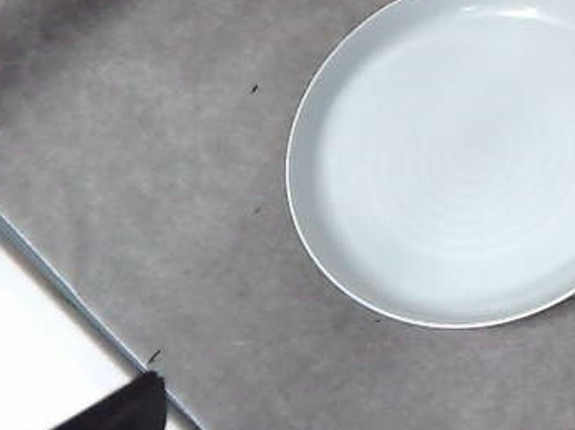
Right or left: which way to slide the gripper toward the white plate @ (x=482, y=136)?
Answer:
right
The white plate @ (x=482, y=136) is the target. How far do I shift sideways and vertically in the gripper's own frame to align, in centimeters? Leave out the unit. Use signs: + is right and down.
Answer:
4.5, 2.6
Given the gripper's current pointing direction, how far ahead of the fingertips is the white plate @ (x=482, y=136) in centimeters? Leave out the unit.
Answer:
25.2
